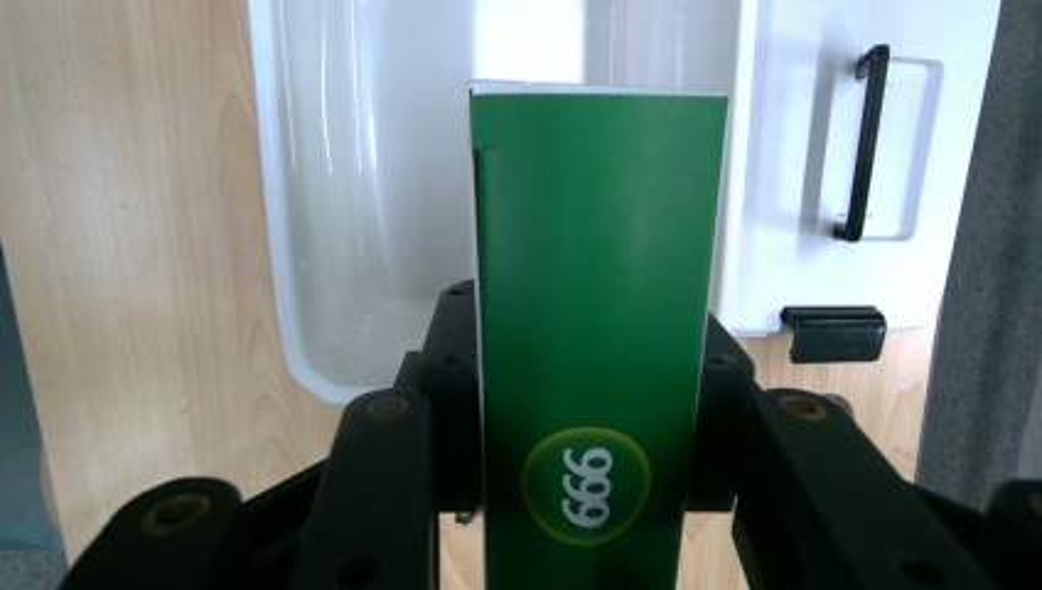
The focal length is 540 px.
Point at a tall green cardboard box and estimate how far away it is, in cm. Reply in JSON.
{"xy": [595, 161], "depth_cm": 6.2}
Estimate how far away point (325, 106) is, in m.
0.29
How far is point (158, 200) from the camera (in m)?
0.29
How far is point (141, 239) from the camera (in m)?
0.30
